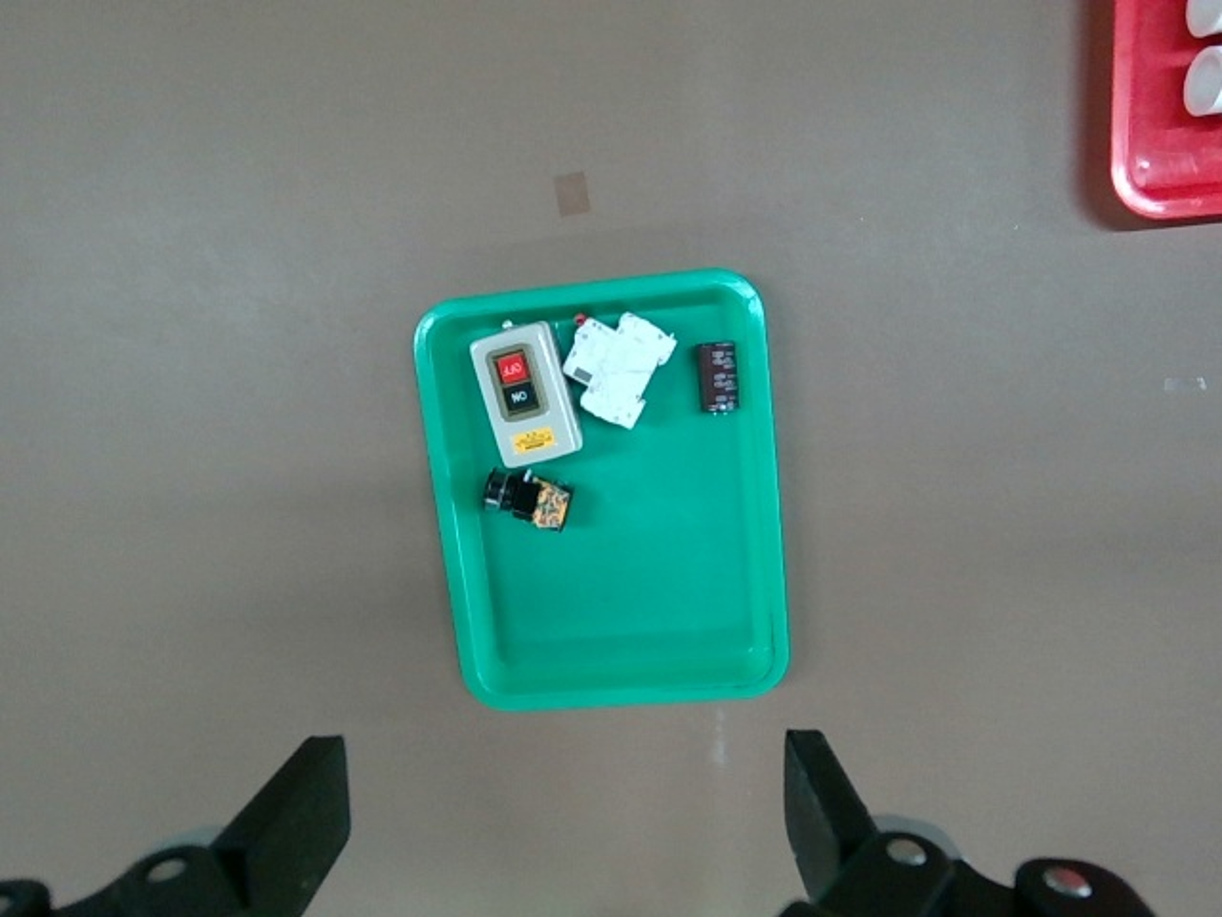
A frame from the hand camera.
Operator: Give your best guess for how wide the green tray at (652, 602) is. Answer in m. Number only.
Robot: 0.261
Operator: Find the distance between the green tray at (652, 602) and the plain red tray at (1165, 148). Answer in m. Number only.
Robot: 0.497
